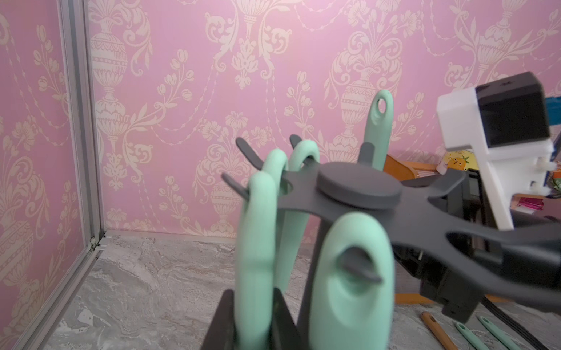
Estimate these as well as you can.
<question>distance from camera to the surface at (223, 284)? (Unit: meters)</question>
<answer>0.531</answer>
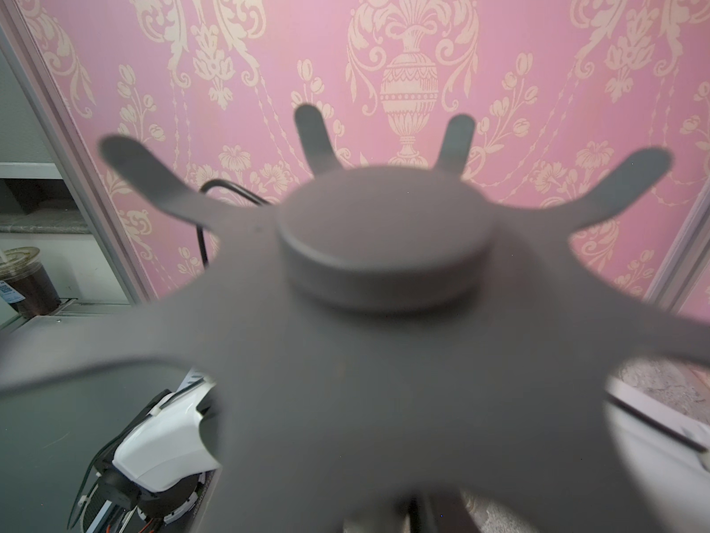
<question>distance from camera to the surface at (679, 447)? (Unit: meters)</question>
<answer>0.117</answer>
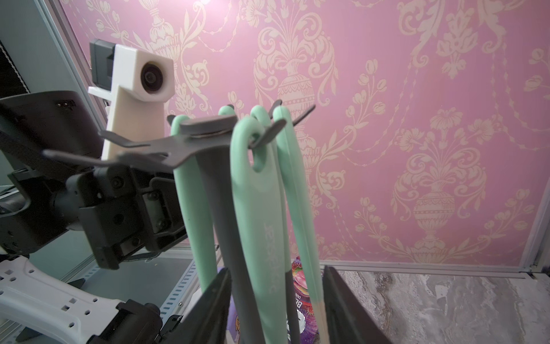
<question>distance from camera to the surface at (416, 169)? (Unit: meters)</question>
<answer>0.414</answer>
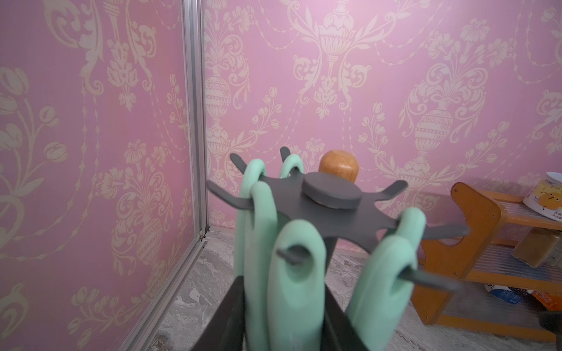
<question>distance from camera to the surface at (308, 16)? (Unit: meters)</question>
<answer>0.432</answer>
